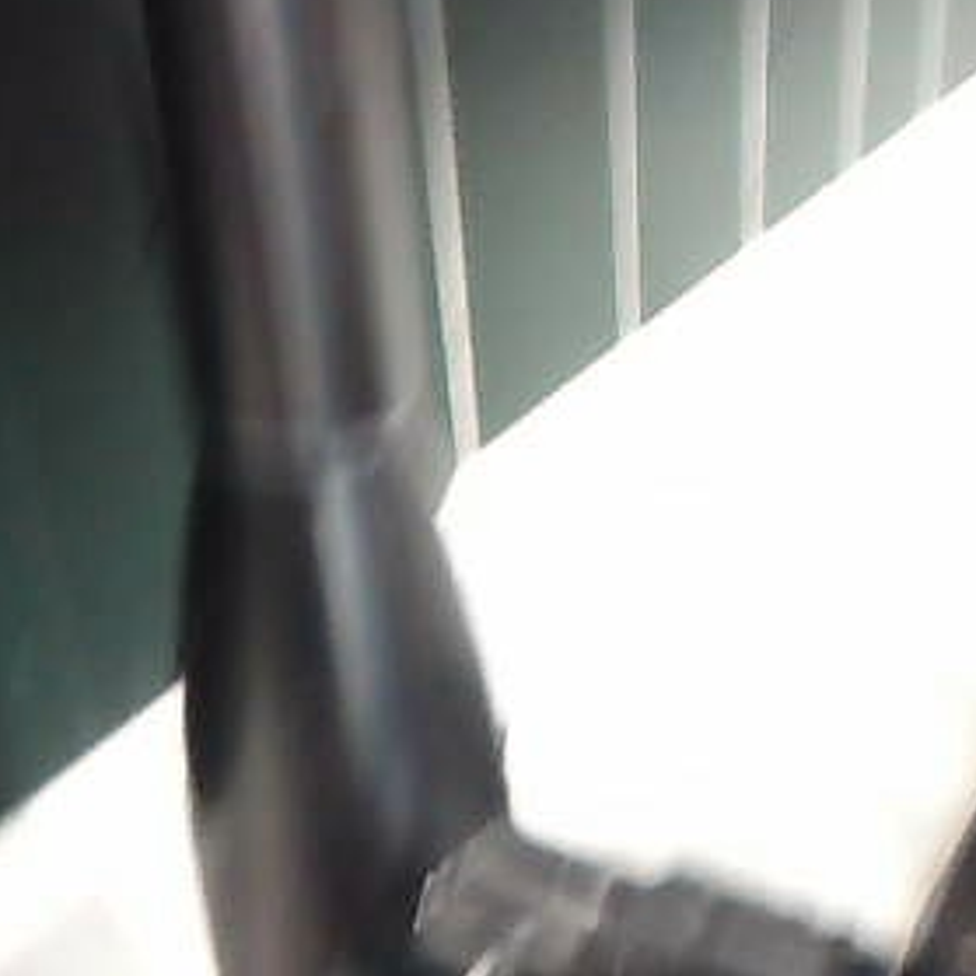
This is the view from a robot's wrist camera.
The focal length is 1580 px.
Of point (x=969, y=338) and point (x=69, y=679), point (x=969, y=338) is lower.
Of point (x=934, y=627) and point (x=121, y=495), point (x=934, y=627) is lower.
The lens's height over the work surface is 22.4 centimeters.
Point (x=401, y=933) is 9.0 centimeters above the work surface.
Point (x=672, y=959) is 9.7 centimeters above the work surface.
